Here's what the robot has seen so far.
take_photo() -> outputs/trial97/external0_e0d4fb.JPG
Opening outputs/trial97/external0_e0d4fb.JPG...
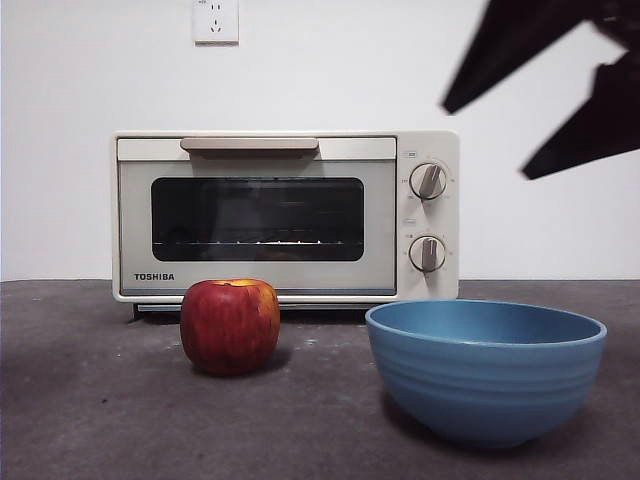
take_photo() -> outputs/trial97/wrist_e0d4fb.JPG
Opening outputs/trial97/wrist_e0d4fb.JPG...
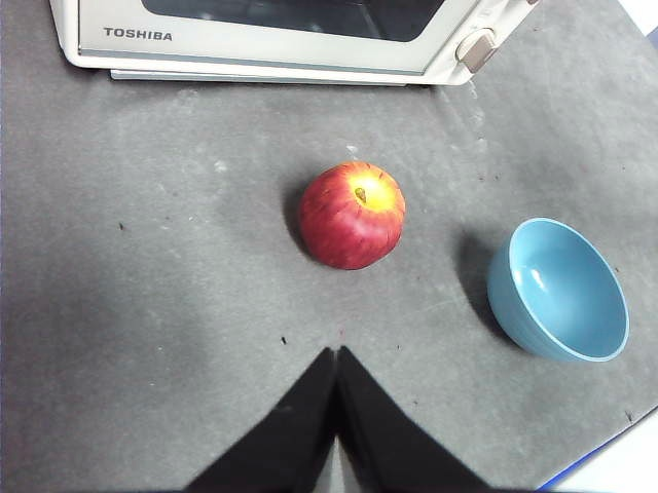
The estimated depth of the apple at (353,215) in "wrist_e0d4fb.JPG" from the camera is 30.0cm.
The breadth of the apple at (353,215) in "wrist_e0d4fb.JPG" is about 7.5cm.
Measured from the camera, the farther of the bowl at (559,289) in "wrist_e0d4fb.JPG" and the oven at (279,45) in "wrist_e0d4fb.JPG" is the bowl.
